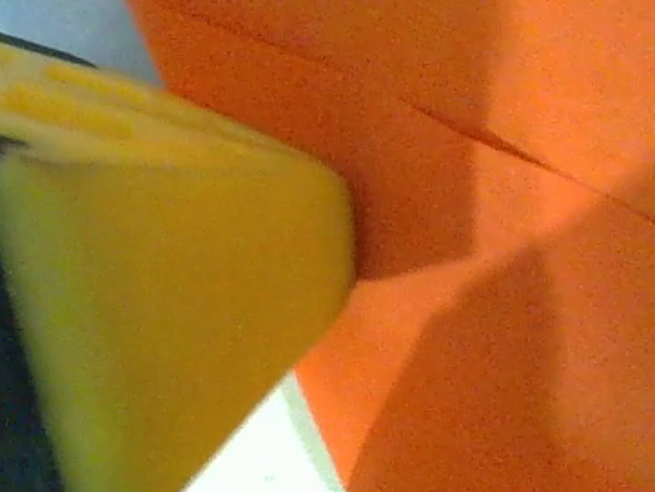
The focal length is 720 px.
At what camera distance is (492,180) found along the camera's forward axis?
0.07 meters

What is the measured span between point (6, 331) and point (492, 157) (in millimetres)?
43

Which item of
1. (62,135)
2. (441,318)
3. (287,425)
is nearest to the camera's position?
(62,135)

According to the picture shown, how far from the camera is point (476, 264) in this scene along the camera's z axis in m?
0.07

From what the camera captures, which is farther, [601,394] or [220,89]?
[220,89]

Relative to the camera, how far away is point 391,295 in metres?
0.08

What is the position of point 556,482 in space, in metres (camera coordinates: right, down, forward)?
(0.023, 0.024, 0.069)

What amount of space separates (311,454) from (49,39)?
2.81 inches

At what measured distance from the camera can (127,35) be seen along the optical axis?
0.315 ft

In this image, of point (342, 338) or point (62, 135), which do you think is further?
point (342, 338)

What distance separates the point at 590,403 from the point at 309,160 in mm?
36

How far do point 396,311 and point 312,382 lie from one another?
0.71 inches

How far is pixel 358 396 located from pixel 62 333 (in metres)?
0.04

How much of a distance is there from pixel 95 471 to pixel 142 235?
0.061ft

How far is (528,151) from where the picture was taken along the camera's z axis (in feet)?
0.21

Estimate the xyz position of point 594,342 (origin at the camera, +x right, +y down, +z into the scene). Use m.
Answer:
(0.024, 0.009, 0.064)

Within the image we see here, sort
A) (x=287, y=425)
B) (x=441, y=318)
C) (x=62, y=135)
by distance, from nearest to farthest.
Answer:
(x=62, y=135) < (x=441, y=318) < (x=287, y=425)

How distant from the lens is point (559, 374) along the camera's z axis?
6.7cm

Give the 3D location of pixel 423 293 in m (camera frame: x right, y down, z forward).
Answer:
(0.010, 0.005, 0.075)

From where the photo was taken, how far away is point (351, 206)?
0.254 feet

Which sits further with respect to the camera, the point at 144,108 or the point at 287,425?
the point at 287,425

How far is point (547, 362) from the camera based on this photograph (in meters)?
0.07

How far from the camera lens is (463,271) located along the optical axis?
0.07 metres
